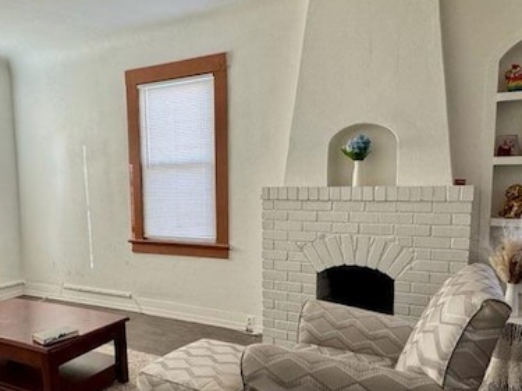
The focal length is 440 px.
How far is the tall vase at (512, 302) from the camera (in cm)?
250.4
